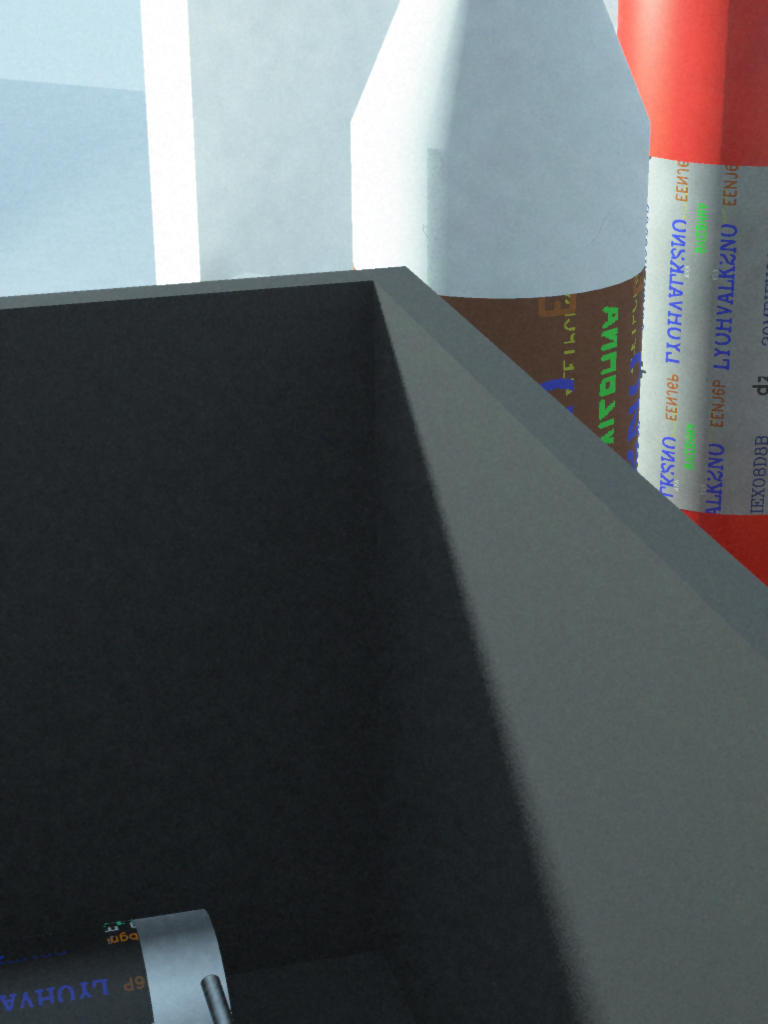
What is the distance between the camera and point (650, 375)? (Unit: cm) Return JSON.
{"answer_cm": 61.7}
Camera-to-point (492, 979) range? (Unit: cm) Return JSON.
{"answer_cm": 36.3}
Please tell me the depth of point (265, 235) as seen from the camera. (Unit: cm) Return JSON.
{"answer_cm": 286.5}
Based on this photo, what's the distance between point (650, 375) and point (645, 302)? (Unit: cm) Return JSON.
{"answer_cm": 2.4}
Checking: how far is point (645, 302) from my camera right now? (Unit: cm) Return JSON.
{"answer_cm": 61.1}
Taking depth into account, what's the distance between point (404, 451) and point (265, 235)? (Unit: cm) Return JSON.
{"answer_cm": 251.9}
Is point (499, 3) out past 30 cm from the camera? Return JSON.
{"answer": true}
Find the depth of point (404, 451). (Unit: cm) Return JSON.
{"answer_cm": 38.6}
